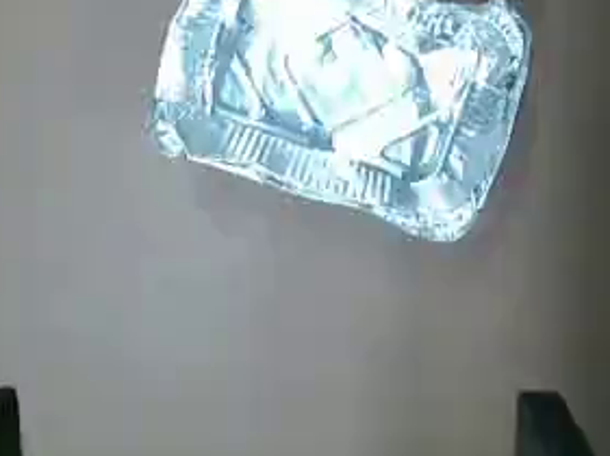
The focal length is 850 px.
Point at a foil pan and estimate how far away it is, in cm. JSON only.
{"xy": [341, 81], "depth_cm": 56.3}
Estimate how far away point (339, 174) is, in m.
0.563
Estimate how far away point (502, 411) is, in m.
0.605
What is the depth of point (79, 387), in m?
0.630
